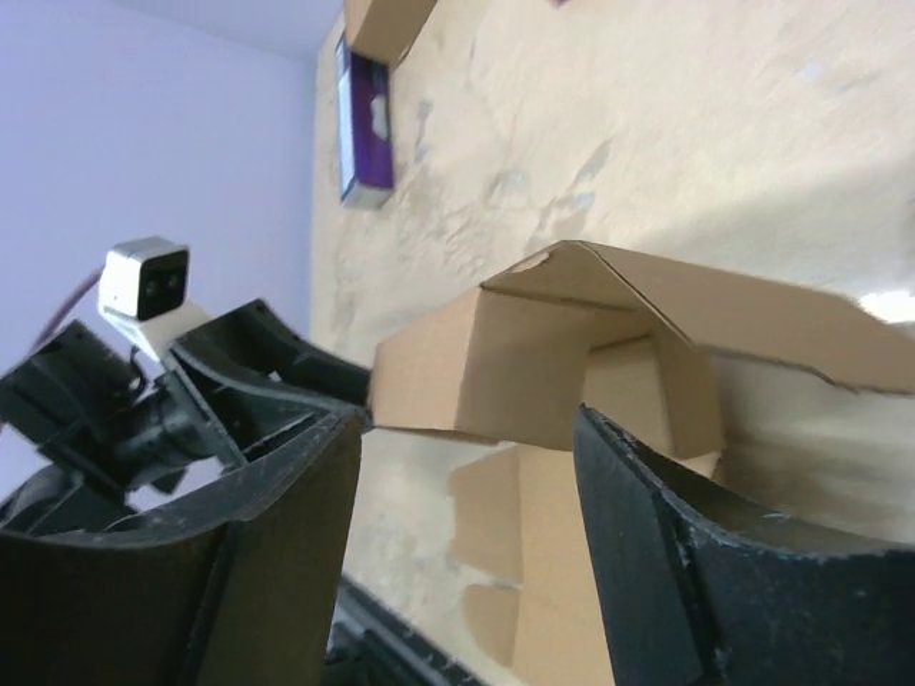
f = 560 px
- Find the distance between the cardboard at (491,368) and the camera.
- 21.8 cm.
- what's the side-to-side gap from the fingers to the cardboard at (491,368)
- Right 1.0 cm.
